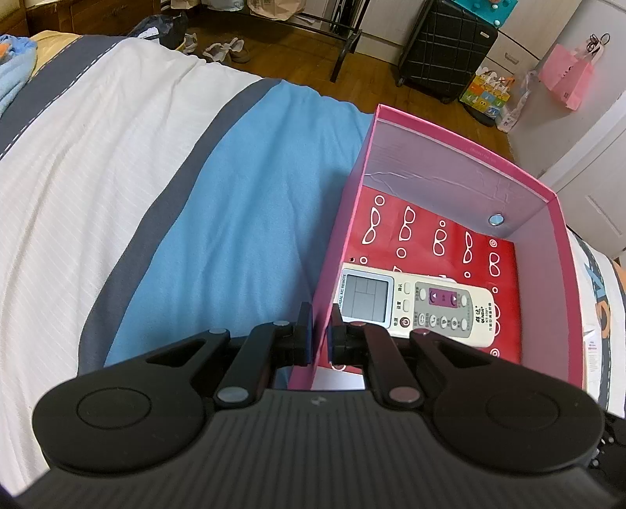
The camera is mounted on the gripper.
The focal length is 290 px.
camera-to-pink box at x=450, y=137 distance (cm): 21.8
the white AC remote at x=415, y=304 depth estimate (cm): 21.0
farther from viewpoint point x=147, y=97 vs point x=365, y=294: point x=147, y=97
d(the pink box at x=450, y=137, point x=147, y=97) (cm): 35.2
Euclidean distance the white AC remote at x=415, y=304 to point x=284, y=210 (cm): 14.1
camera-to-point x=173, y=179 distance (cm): 25.4
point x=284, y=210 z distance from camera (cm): 26.6
